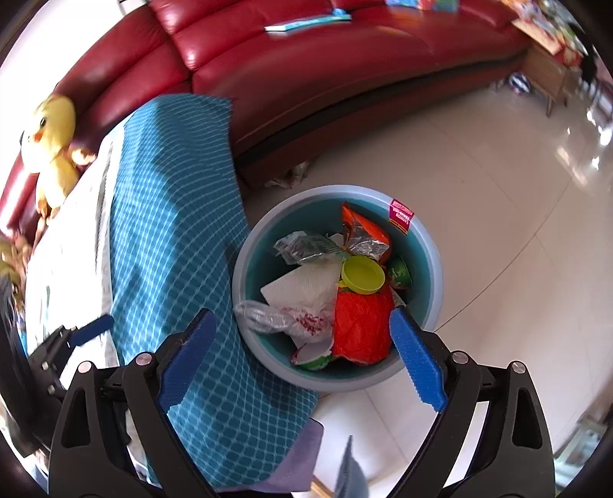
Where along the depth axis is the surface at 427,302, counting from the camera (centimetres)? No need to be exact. 22
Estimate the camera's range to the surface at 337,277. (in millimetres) 292
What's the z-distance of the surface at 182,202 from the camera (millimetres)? 249
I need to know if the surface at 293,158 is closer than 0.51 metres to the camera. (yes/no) no
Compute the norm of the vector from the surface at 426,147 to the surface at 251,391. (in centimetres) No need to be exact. 92
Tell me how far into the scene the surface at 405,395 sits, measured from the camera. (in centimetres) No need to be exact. 51
